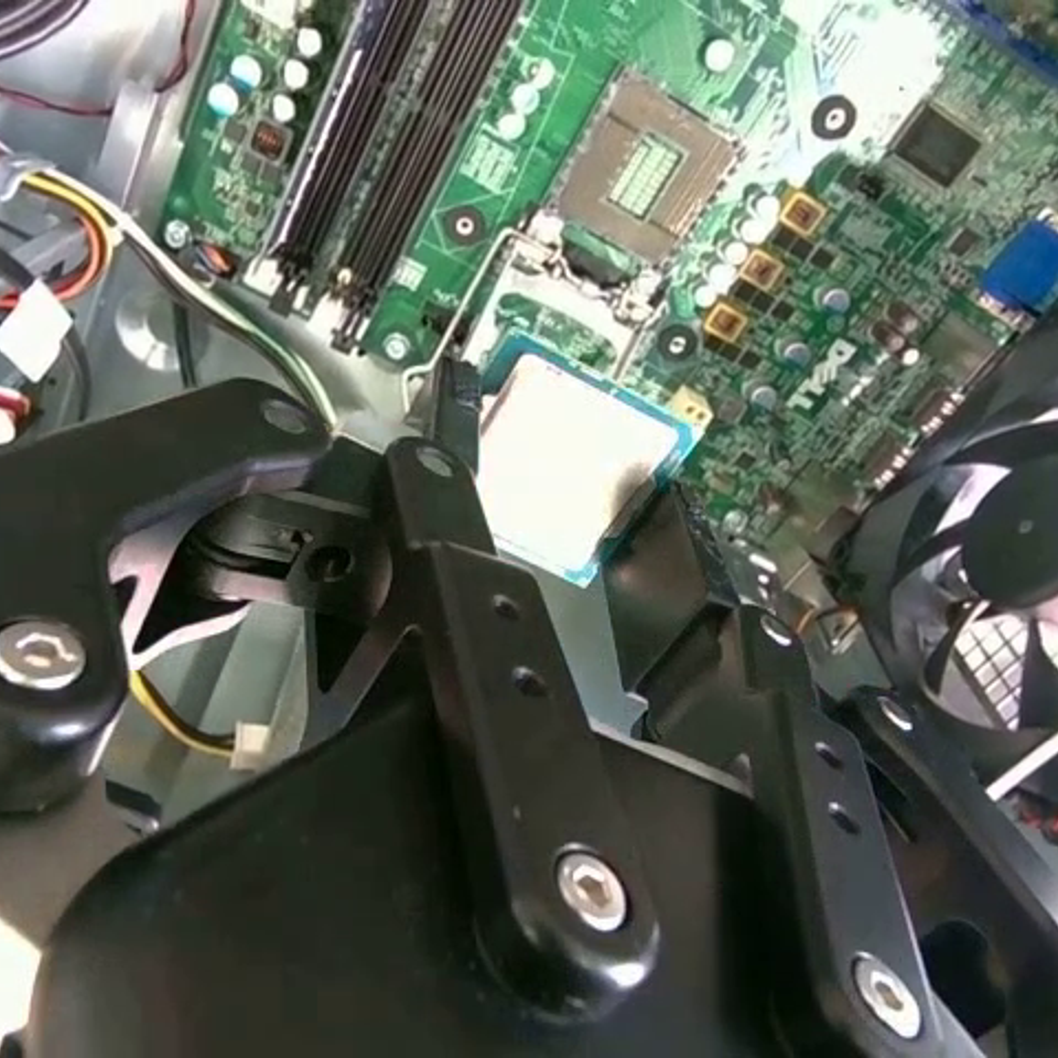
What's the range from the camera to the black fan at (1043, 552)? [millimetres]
186mm
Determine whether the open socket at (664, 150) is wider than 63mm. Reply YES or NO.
NO
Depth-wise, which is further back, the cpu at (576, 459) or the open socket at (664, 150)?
the open socket
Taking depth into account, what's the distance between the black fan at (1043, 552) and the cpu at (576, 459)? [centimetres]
11.2cm
